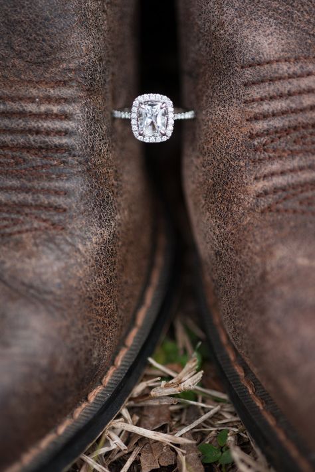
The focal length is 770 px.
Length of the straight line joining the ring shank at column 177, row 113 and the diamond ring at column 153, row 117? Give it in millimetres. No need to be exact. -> 8
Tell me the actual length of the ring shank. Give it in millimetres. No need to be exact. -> 20
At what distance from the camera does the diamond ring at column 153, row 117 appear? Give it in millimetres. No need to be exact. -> 180
